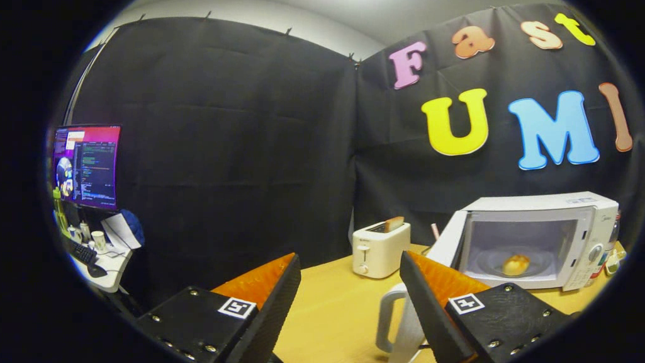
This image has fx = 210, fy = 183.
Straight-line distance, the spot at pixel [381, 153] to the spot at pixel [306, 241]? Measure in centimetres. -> It comes to 62.6 cm.
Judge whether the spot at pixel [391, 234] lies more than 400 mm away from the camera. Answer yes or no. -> yes
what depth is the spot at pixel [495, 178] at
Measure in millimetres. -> Roughly 540 mm from the viewpoint.
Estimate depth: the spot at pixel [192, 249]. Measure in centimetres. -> The camera is 70.5 cm from the spot at pixel [192, 249].
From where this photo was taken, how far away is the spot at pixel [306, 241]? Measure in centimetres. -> That's 96.8 cm.
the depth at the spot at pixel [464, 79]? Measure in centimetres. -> Approximately 62.3 cm.
